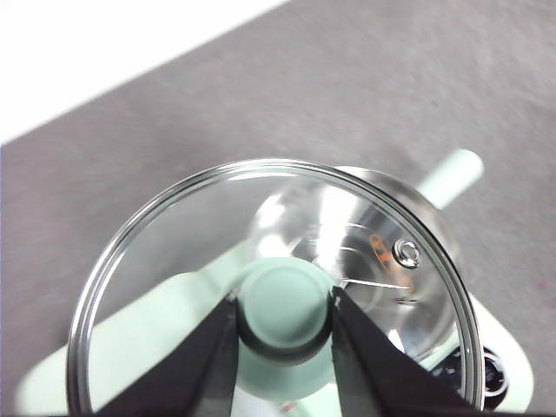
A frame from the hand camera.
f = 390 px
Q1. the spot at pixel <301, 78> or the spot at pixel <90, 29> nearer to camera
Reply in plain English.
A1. Of the spot at pixel <301, 78> and the spot at pixel <90, 29>, the lower depth value goes to the spot at pixel <90, 29>.

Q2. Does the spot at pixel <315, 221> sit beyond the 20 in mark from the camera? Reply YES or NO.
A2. NO

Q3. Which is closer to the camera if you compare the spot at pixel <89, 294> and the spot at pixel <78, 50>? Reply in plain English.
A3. Between the spot at pixel <89, 294> and the spot at pixel <78, 50>, the one closer to the camera is the spot at pixel <89, 294>.

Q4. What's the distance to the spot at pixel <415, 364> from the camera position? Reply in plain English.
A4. Relative to the camera, the spot at pixel <415, 364> sits at a depth of 3.1 in.

